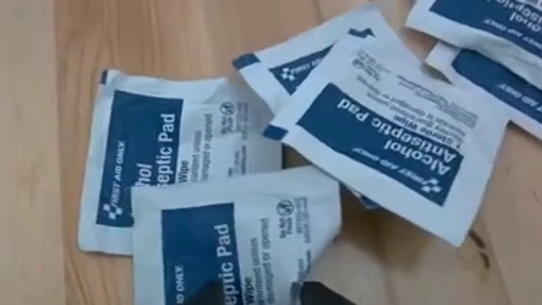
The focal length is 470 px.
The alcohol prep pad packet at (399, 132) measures 4.7 centimetres across.
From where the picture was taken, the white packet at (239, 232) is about 10.1 centimetres away.
